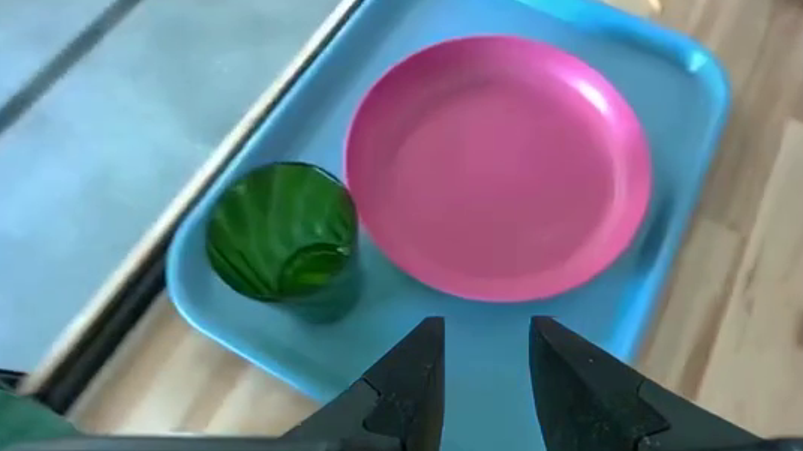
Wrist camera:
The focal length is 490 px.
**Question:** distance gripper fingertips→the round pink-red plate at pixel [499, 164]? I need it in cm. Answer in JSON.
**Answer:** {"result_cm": 33.3}

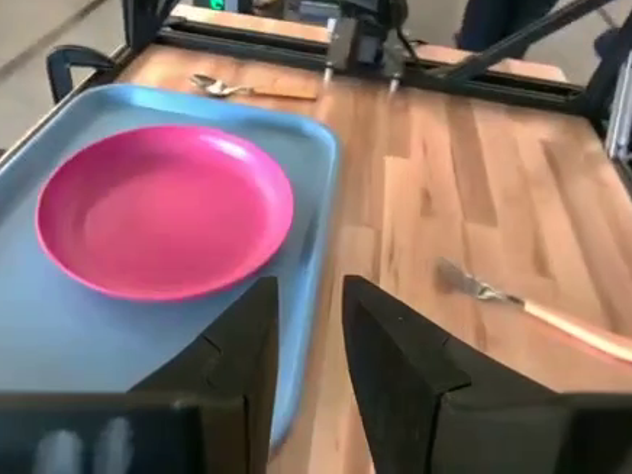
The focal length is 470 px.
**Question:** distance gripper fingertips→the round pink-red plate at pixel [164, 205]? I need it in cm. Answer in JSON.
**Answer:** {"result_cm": 41.5}

